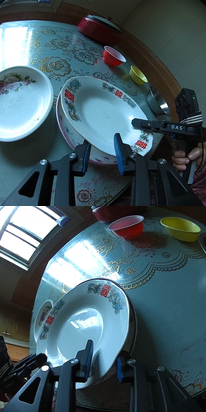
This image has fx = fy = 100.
line length the rose-patterned plate located at (44, 314) to the spot at pixel (65, 355) (inches) ... 9
depth to the spot at pixel (142, 283) (inches) ... 6
closer to viewer the spot at pixel (65, 355) vs the rose-patterned plate located at (44, 314) ... spot at pixel (65, 355)
nearest pick (the spot at pixel (65, 242), the spot at pixel (87, 331)) ... spot at pixel (87, 331)
distance camera to the spot at pixel (124, 386) (inches) ... 5
the spot at pixel (186, 319) camera depth (inches) ... 4
depth reading for the spot at pixel (141, 257) (inches) ... 7
